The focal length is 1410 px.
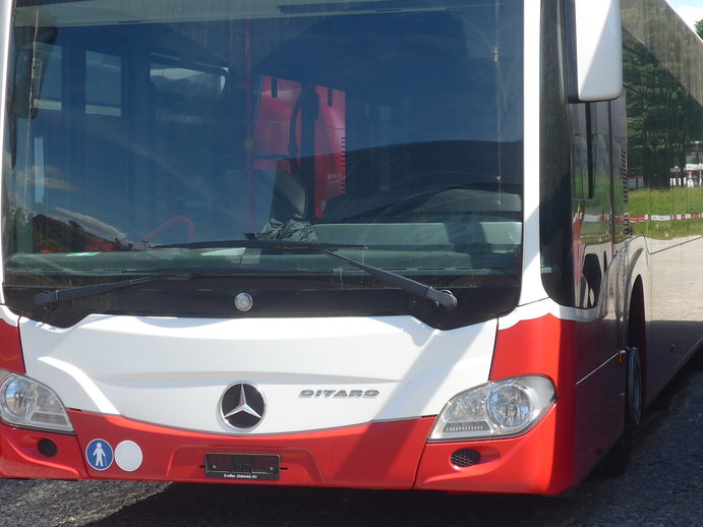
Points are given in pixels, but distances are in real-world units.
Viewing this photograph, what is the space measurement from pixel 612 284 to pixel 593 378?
0.71m

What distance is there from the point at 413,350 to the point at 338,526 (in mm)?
1558

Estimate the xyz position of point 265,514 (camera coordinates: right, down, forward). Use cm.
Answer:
(-43, 124, 702)

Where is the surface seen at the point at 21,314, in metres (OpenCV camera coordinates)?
(-1.42, 0.22, 6.01)

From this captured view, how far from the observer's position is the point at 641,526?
6.78 meters

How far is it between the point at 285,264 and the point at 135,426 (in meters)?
0.93

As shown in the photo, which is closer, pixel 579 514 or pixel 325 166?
pixel 325 166

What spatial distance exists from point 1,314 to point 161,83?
4.03 feet

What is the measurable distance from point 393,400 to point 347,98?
1.23 meters

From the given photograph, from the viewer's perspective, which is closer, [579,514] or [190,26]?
[190,26]

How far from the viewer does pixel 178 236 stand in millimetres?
5839

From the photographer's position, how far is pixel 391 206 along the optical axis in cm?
566

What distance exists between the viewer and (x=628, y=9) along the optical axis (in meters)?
8.12

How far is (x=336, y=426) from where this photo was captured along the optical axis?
5654mm

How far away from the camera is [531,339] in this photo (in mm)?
5578

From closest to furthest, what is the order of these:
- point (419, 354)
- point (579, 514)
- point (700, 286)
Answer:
point (419, 354) < point (579, 514) < point (700, 286)

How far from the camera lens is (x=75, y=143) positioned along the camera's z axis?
6.01 m

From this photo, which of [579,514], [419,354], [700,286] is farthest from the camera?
[700,286]

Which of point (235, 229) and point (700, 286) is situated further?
point (700, 286)

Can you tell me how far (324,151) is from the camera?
571cm

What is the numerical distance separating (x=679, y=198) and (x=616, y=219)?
3.06 metres

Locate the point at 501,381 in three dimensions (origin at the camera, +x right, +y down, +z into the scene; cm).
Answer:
(59, 46, 557)

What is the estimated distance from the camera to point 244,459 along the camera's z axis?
5.75 meters
